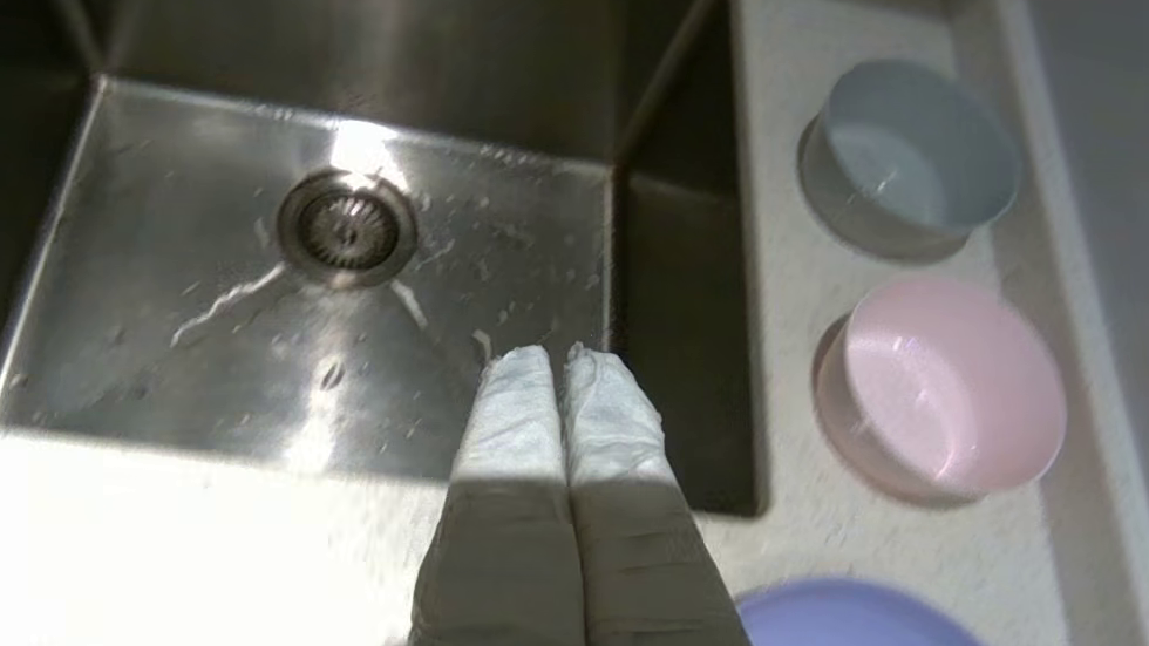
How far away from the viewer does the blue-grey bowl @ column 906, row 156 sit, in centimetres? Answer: 48.7 cm
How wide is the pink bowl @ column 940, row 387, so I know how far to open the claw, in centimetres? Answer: 13.1 cm
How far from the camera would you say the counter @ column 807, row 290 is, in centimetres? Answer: 44.2 cm
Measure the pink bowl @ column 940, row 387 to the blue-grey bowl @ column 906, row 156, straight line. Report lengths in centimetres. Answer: 16.4 cm
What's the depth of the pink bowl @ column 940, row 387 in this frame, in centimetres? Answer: 42.9 cm
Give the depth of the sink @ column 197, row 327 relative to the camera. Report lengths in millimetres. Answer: 613 mm
